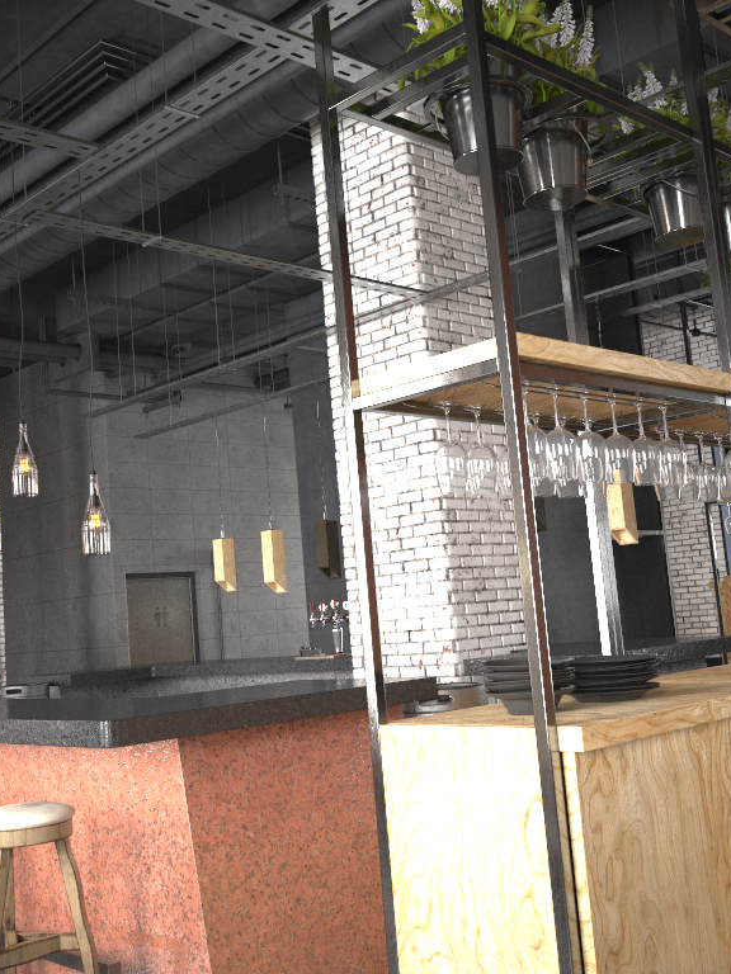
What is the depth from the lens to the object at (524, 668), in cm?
314.9
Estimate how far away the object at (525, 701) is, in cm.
314.1
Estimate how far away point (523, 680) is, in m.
3.11
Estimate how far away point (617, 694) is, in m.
3.35
